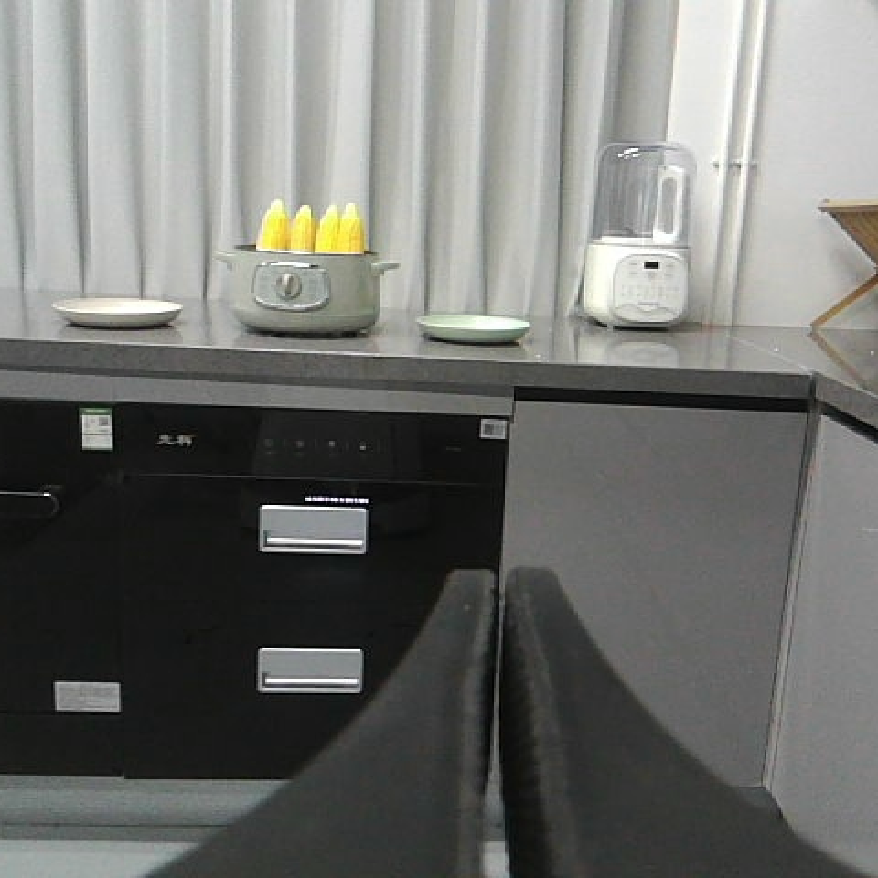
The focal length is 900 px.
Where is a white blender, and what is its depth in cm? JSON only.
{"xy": [637, 251], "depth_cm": 175.2}
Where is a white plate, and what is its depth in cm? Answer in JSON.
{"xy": [105, 311], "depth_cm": 141.5}
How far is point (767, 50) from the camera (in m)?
1.876
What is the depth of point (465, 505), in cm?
141.2
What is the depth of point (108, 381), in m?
1.334
